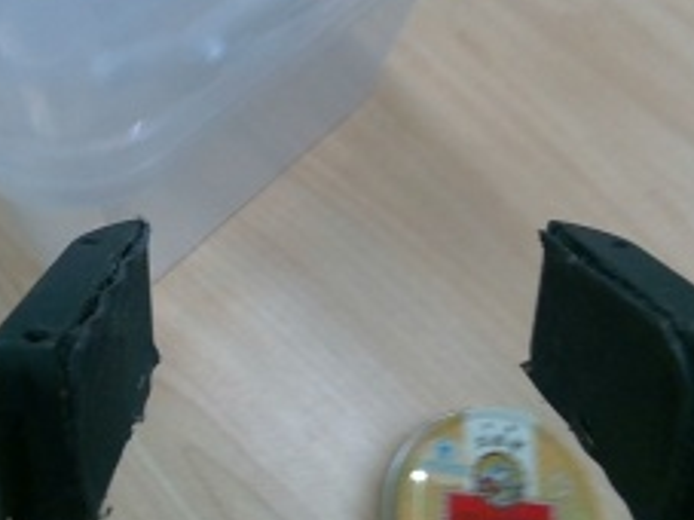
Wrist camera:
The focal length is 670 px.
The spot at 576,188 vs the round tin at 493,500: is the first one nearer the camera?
No

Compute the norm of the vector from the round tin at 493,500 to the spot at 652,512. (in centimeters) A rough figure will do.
15 cm

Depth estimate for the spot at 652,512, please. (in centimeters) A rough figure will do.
8 cm

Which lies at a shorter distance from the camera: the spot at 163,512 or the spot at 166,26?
The spot at 163,512

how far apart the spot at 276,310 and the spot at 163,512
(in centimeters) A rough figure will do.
8 cm

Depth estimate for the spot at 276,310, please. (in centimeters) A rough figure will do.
26 cm

